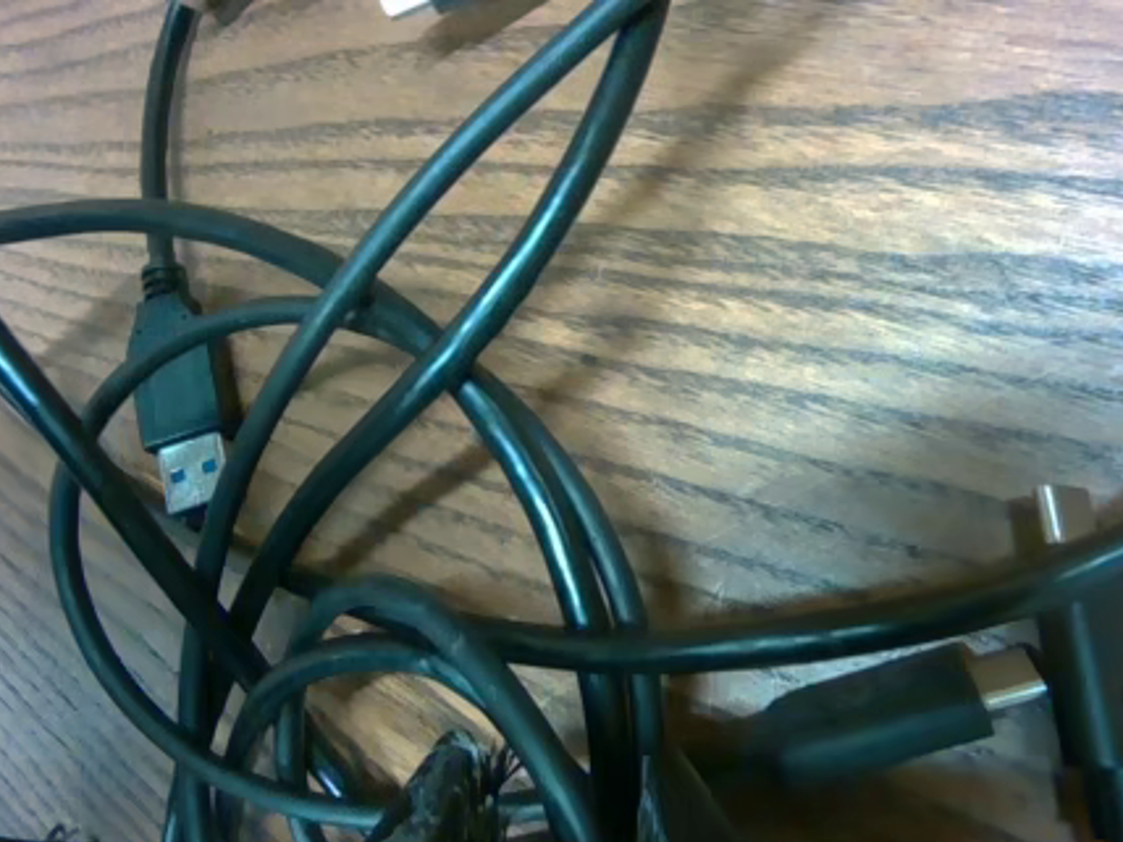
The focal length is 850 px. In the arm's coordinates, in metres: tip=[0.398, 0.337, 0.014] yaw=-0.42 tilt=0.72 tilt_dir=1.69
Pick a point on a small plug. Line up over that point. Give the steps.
Small plug: pixel (184, 397)
Spot straight below the gripper: (576, 779)
Offset right in the image ≈ -0.085 m
Offset up in the image ≈ 0.055 m
Image right, in the arm's axes = (cos(yaw), sin(yaw)) = (cos(-0.42), sin(-0.42)) = (0.913, -0.408)
Image up, in the arm's axes = (-sin(yaw), cos(yaw)) = (0.408, 0.913)
Move = offset right × image right + offset up × image up = -0.085 × (0.913, -0.408) + 0.055 × (0.408, 0.913) = (-0.055, 0.085) m
New position = tip + move = (0.398, 0.337) + (-0.055, 0.085) = (0.343, 0.422) m
Length of the move = √((-0.055)² + 0.085²) = 0.101 m
Lined up before the move (within 0.02 m)? 0.101 ≥ 0.02, so no
